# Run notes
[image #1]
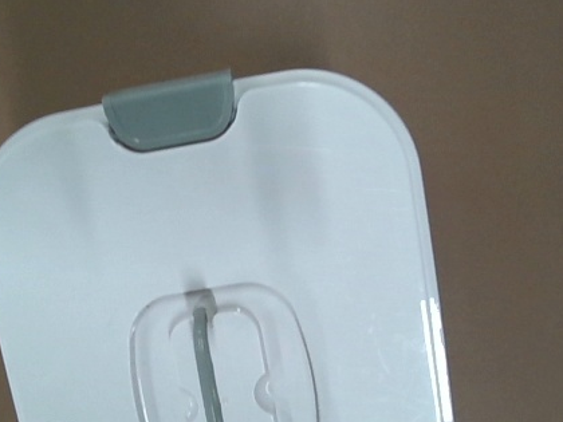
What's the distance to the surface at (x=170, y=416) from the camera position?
Around 27.1 cm.
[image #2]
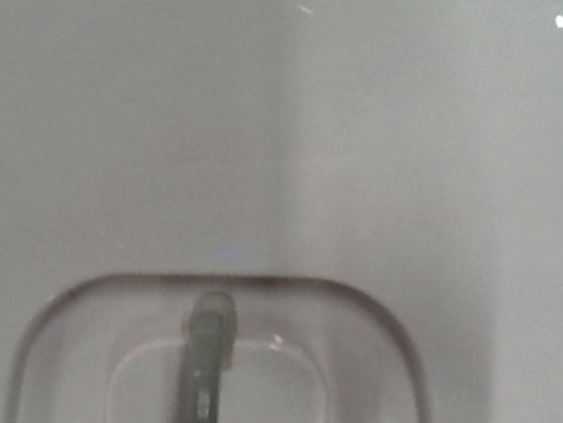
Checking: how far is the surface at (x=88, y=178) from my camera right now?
It's about 15.7 cm away.
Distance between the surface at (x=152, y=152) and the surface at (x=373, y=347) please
About 6.1 cm, straight-line.
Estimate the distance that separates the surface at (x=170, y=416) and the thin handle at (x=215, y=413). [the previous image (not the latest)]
Best guess: 2.7 cm.
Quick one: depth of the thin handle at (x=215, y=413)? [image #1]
It's about 26.2 cm away.
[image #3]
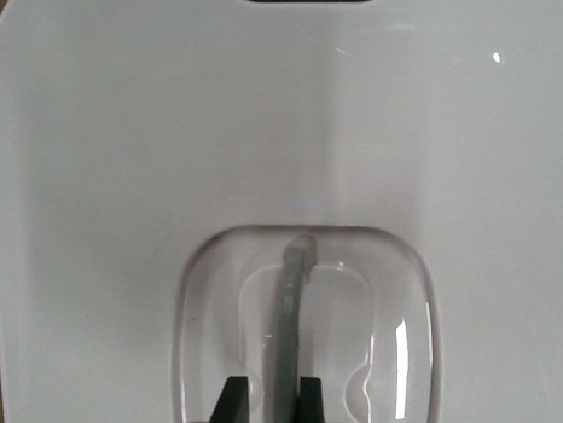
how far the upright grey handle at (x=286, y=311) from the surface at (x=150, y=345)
That's roughly 5.6 cm.
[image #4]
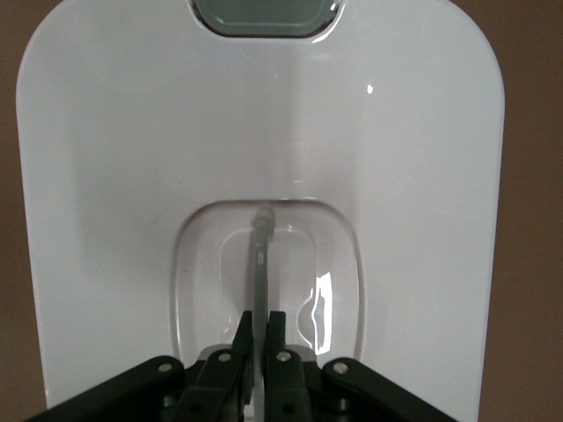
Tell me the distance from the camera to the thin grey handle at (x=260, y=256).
The camera is 18.5 cm from the thin grey handle at (x=260, y=256).
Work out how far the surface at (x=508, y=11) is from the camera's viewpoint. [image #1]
Roughly 41.3 cm from the viewpoint.
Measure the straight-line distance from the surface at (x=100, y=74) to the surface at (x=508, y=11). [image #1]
Looks like 31.8 cm.
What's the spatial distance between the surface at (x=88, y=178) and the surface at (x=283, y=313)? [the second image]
5.0 cm or so.
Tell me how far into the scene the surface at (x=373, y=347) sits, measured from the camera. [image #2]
It's 15.9 cm away.
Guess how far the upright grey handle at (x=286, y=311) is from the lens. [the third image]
That's 14.8 cm.
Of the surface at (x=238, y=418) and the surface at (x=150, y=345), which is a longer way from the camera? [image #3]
My answer is the surface at (x=150, y=345).
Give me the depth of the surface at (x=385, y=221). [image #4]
The camera is 19.9 cm from the surface at (x=385, y=221).
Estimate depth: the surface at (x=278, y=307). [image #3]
15.4 cm from the camera.
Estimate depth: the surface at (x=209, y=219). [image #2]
About 15.7 cm from the camera.
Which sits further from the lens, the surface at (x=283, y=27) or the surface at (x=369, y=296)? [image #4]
Looks like the surface at (x=369, y=296).
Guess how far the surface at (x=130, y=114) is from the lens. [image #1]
Estimated at 25.5 cm.
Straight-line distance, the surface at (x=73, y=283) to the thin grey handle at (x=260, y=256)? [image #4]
~10.8 cm
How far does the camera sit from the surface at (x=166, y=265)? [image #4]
The surface at (x=166, y=265) sits about 19.9 cm away.
